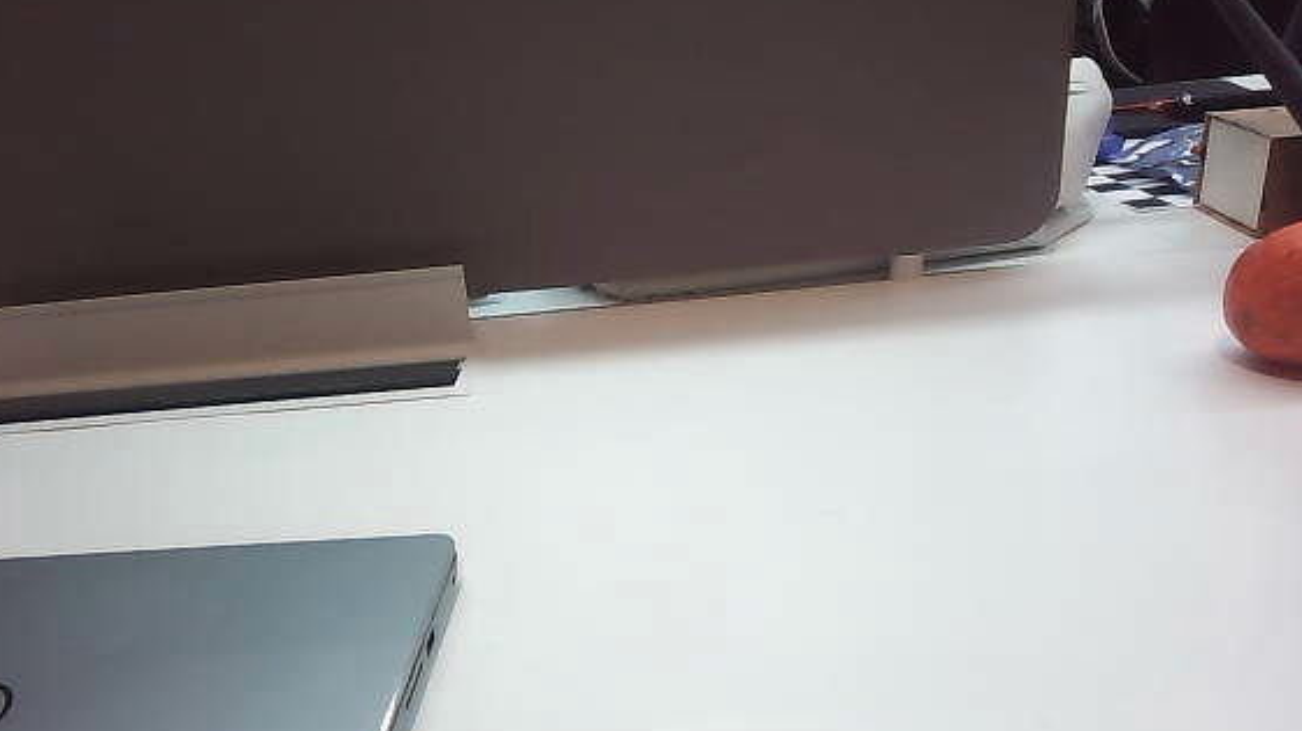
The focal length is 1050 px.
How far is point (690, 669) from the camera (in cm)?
39.1
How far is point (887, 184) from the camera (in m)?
0.73
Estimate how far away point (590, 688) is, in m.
0.39
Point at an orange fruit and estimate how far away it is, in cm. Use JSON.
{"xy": [1275, 298], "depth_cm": 54.3}
